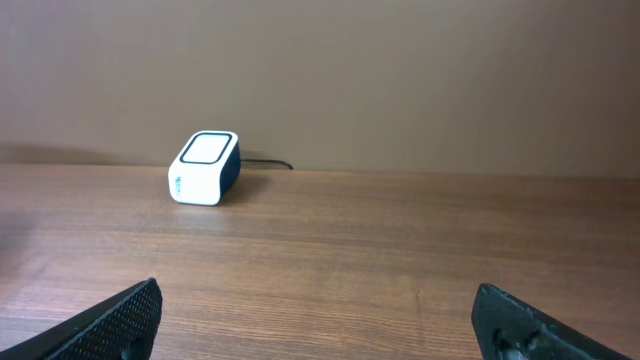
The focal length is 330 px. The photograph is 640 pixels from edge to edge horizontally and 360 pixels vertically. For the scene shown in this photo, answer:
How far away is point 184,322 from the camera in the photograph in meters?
0.31

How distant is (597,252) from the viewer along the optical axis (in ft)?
1.28

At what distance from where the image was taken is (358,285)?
352 millimetres

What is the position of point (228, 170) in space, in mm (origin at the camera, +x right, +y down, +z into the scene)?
(-144, -13, 527)

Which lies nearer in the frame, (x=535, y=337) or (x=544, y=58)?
(x=535, y=337)

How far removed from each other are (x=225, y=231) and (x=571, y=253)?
0.44 metres

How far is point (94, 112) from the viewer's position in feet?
2.11

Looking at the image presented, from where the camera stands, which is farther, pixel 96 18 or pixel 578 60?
pixel 96 18

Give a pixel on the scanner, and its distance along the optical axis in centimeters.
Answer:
(204,167), 50.5 centimeters

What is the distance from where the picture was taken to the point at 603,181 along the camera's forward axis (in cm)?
56.4

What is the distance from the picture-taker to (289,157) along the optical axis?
2.092 feet

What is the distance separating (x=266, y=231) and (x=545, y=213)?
0.41m

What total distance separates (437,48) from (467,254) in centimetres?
32.7

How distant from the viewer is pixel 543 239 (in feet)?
1.37

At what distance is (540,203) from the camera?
1.642ft

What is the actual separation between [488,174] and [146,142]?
673 millimetres

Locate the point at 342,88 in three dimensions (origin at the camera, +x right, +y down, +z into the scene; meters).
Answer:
(0.044, -0.157, 0.566)

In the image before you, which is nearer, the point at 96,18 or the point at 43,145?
the point at 96,18

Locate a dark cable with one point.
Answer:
(268,161)
